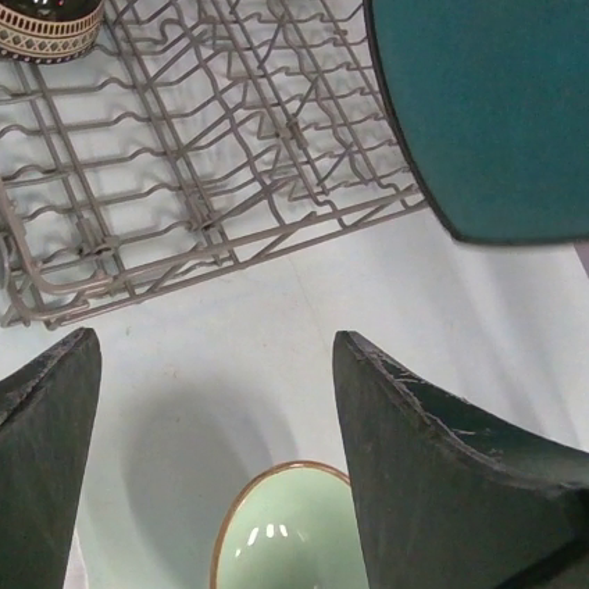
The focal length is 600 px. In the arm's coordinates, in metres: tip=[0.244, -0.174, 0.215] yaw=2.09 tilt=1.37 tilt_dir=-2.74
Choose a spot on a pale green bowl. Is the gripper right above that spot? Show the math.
Pale green bowl: at (288, 557)
Going straight down, the gripper lands at: (19, 462)
Error right in the image ≈ 0.156 m
Error up in the image ≈ -0.045 m
Image right, in the arm's axes = (cos(yaw), sin(yaw)) = (cos(2.09), sin(2.09)) = (-0.496, 0.868)
Image up, in the arm's axes = (-sin(yaw), cos(yaw)) = (-0.868, -0.496)
Move = error right · image right + error up · image up = 0.156 · (-0.496, 0.868) + (-0.045) · (-0.868, -0.496) = (-0.038, 0.158) m
New position = tip + move = (0.244, -0.174) + (-0.038, 0.158) = (0.206, -0.016) m
Distance to move = √((-0.038)² + 0.158²) = 0.163 m
Lined up (within 0.02 m)? 0.163 ≥ 0.02, so no
